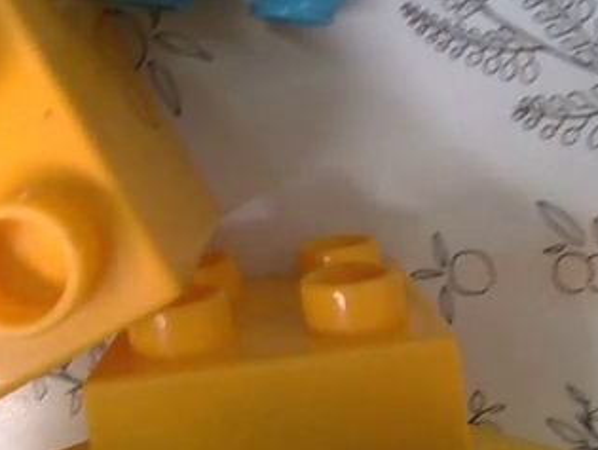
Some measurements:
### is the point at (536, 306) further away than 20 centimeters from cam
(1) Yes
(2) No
(2) No

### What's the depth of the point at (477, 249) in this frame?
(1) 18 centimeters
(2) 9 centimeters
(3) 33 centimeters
(2) 9 centimeters

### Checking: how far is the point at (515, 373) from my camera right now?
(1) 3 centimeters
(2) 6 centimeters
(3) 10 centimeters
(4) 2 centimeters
(3) 10 centimeters

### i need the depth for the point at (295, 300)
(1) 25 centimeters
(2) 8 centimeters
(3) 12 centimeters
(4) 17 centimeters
(2) 8 centimeters

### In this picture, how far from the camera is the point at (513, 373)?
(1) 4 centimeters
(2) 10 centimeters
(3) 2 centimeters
(2) 10 centimeters

